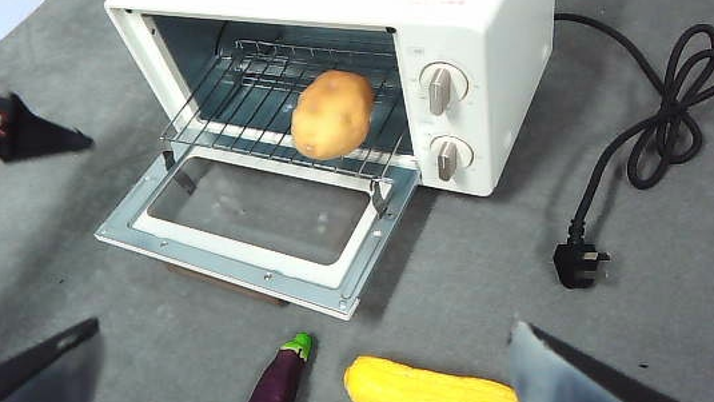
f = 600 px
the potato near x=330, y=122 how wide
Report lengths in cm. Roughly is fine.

6 cm

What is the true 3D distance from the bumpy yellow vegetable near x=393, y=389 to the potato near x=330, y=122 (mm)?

214 mm

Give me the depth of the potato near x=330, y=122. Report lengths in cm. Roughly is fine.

49 cm

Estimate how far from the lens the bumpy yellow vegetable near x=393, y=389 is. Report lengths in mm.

432 mm

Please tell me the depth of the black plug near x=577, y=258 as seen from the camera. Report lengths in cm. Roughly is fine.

47 cm

